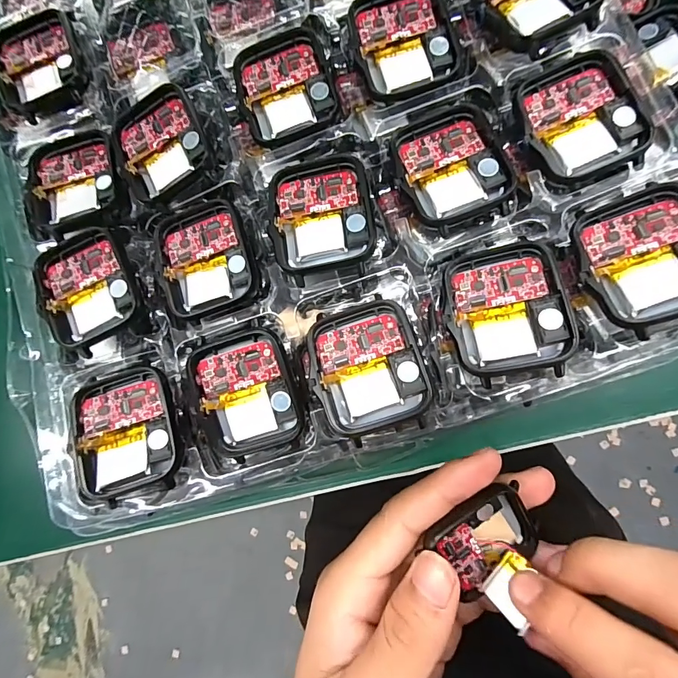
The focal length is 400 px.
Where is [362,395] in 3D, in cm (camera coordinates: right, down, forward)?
(0.8, 2.0, 13.9)

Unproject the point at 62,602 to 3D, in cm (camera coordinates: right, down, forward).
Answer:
(-62.8, 59.7, 90.9)

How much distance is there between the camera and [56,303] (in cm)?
16.0

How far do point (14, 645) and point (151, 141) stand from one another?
54.91 inches

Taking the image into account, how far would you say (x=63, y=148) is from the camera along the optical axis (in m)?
0.176

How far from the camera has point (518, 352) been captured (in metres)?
0.133

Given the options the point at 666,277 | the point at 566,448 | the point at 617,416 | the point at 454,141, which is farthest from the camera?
the point at 566,448

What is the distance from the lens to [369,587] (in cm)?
15.4

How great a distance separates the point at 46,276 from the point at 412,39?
174mm

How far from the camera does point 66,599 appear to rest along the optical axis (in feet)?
2.985

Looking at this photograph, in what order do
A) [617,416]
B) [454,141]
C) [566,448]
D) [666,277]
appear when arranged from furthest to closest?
[566,448] > [617,416] > [454,141] > [666,277]

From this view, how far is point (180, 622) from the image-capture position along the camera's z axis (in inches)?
35.08

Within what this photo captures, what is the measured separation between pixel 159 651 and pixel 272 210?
1.103 meters

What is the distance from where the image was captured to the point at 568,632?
0.125m

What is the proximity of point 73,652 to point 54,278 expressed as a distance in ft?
3.699

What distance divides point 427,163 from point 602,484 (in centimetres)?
92.1

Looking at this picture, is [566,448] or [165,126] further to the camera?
[566,448]

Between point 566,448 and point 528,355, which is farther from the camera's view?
point 566,448

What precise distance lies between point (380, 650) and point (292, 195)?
0.547 feet

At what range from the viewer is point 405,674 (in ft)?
0.440

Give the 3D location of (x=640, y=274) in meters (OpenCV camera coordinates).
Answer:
(0.099, -0.021, 0.130)

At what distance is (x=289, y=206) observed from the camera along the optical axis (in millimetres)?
151

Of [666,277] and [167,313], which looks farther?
[167,313]
